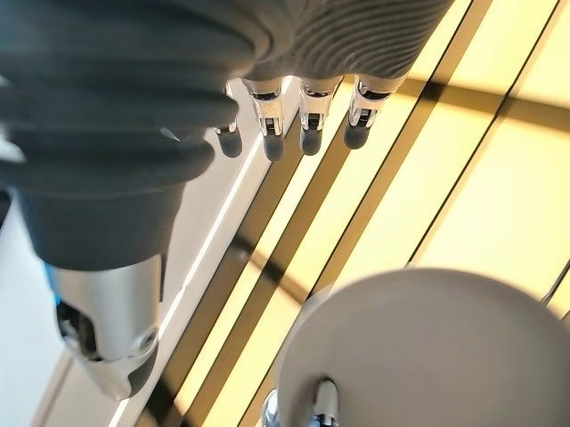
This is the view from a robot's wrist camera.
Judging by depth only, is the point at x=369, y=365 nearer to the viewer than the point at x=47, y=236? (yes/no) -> no
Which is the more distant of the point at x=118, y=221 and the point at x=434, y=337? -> the point at x=434, y=337
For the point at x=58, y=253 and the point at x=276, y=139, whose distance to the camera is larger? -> the point at x=276, y=139
